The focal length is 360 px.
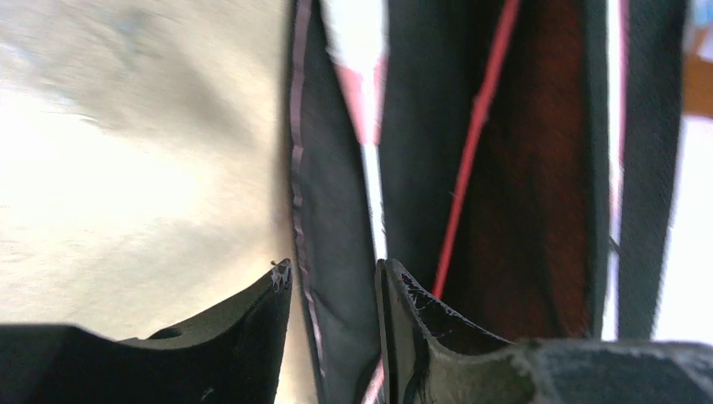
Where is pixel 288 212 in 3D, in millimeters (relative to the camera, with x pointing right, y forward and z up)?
(-45, 221, -4)

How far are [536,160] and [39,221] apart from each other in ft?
0.78

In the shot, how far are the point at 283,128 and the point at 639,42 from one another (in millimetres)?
164

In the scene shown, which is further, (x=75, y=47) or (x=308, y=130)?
(x=308, y=130)

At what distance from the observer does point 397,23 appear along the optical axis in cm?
18.8

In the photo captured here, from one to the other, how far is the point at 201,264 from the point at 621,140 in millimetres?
219

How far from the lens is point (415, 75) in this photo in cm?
21.5

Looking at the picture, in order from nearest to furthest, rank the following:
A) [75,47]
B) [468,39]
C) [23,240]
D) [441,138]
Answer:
[75,47] → [23,240] → [468,39] → [441,138]

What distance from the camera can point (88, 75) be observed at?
126 millimetres

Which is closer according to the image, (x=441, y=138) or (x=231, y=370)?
(x=231, y=370)

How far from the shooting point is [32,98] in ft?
0.40

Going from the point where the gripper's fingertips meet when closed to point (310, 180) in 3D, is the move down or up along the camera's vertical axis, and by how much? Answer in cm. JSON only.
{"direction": "up", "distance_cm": 3.9}

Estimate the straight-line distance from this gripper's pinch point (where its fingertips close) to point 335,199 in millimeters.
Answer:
81

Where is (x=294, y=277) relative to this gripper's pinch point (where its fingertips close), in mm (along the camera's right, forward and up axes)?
(-40, 109, -26)

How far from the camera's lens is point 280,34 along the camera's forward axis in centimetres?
15.9

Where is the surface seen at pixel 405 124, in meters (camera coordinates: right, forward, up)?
(0.028, 0.232, 0.052)

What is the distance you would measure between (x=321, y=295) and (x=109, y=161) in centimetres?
15.9

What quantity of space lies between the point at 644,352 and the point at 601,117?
0.16m

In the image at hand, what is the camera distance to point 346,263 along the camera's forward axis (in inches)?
10.04

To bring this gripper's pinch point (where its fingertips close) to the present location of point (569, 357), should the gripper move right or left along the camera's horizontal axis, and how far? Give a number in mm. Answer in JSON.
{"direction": "right", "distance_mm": 27}

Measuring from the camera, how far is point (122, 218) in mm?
161

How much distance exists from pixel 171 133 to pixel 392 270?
110 millimetres

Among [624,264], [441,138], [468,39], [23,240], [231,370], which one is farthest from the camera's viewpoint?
[441,138]

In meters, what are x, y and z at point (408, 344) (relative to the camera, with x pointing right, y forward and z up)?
(0.010, 0.081, -0.031)

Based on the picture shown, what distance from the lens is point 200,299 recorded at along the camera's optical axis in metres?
0.22

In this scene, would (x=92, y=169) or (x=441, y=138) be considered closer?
(x=92, y=169)

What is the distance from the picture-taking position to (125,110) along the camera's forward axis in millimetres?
139
